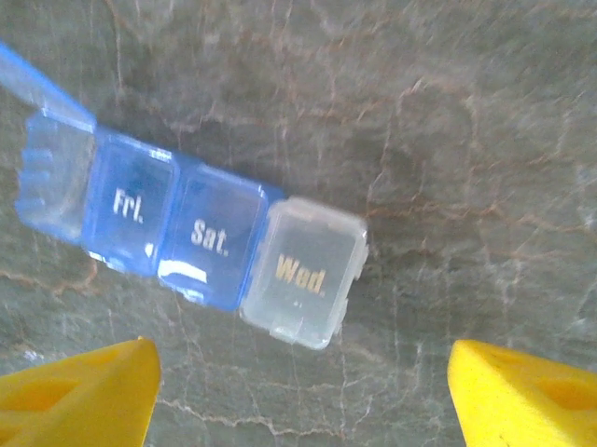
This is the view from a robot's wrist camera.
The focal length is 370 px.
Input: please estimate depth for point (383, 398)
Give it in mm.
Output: About 127 mm.
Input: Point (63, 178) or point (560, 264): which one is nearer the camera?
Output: The closer one is point (560, 264).
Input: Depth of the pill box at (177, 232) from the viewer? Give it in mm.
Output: The camera is 110 mm from the pill box at (177, 232).
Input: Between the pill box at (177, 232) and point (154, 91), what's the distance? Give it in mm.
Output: Just about 55 mm.
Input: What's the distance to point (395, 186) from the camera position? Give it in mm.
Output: Point (395, 186) sits about 116 mm away.
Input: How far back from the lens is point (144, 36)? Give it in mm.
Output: The depth is 127 mm.
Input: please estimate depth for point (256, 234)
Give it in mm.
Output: Roughly 107 mm.
